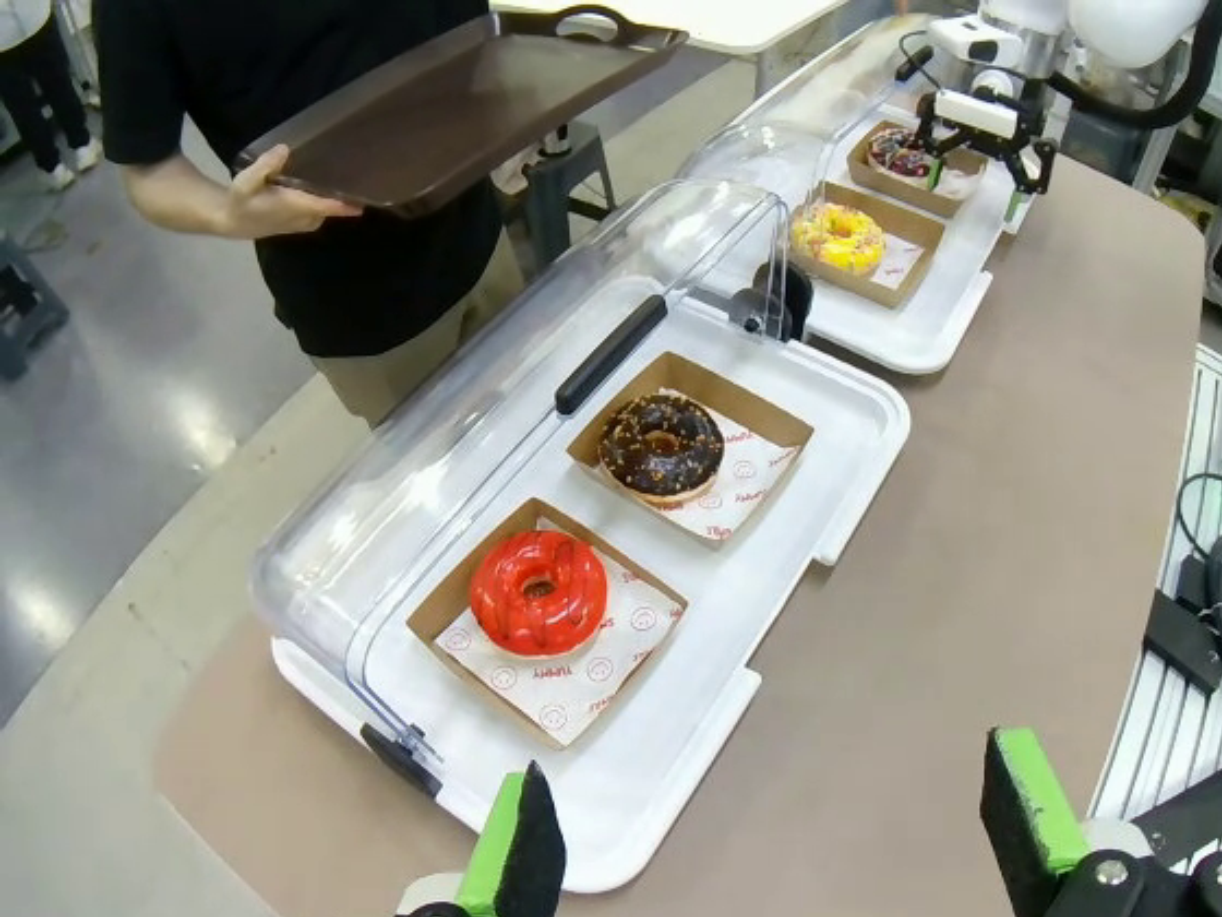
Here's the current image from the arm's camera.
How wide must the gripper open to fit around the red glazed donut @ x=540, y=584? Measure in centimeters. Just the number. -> 9
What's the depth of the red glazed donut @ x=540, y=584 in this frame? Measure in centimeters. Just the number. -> 52
